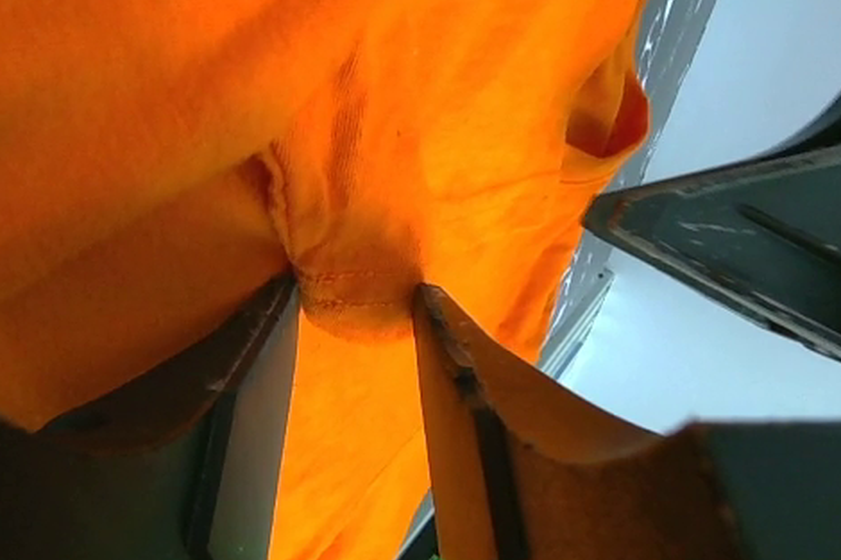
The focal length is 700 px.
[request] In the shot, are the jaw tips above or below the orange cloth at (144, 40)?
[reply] below
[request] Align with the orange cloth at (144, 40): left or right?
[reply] left
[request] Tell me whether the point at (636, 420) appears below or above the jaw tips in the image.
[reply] below
